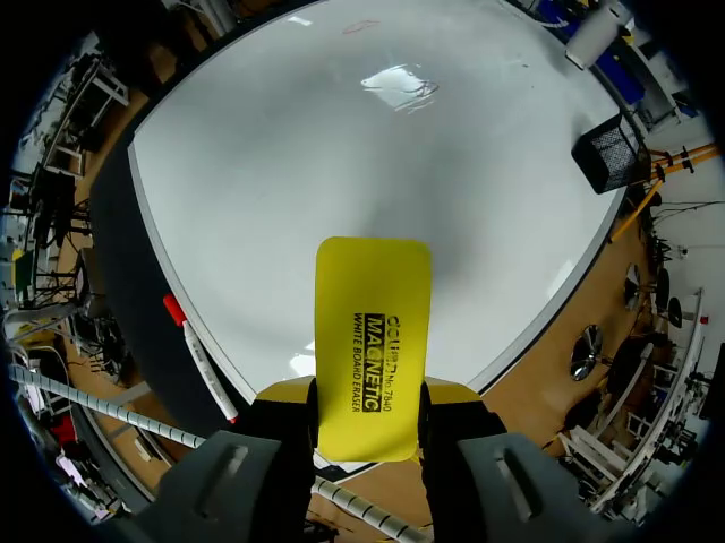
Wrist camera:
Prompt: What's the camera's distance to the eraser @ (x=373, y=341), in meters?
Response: 0.09 m

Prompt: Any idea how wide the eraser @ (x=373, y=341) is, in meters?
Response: 0.04 m

